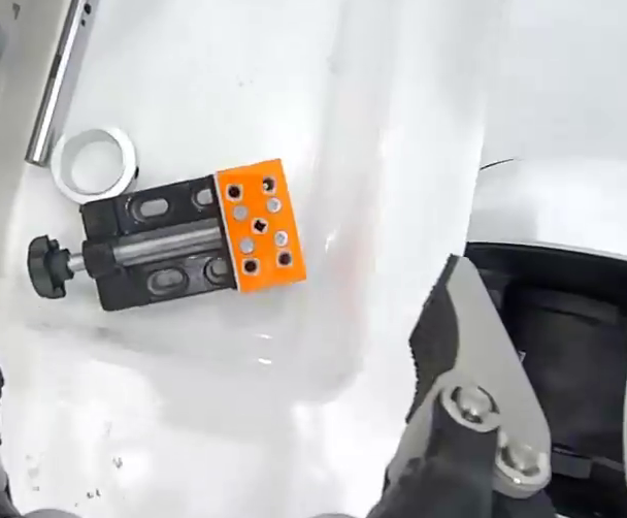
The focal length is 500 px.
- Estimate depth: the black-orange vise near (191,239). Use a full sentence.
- Measured from the camera, the black-orange vise near (191,239) is 23.4 centimeters away.
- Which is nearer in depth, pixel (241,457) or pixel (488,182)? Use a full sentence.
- Looking at pixel (241,457) and pixel (488,182), what sits nearer the lens is pixel (241,457).
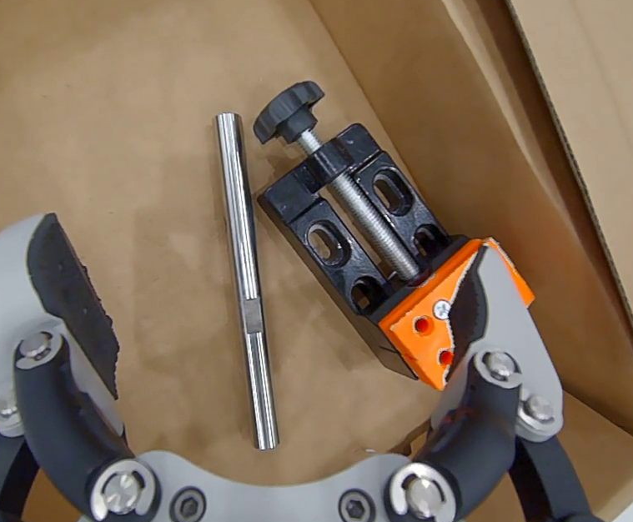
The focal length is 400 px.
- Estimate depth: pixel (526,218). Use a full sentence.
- Measured from the camera, pixel (526,218) is 16.6 centimeters away.
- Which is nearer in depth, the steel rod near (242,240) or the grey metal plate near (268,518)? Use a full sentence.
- Looking at the steel rod near (242,240) and the grey metal plate near (268,518), what sits nearer the lens is the grey metal plate.
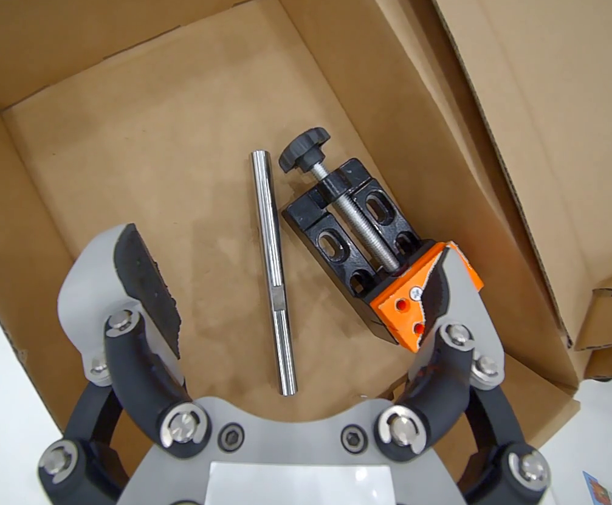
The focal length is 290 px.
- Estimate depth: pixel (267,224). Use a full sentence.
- Measured from the camera, pixel (267,224) is 17.9 centimeters away.
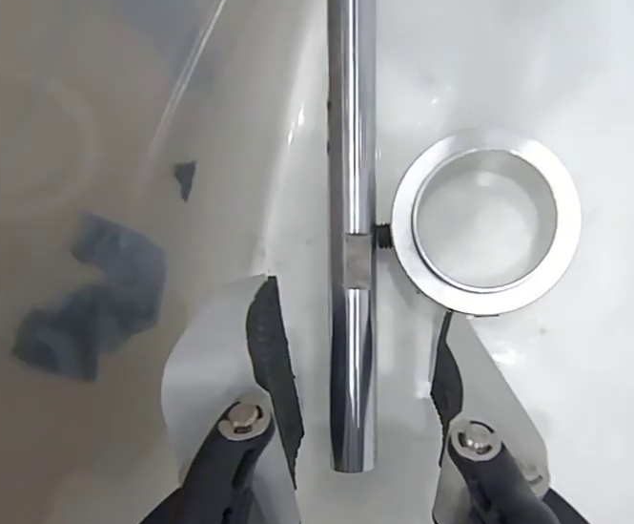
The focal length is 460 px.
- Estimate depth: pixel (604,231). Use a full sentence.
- Measured from the camera, pixel (604,231) is 12.2 centimeters away.
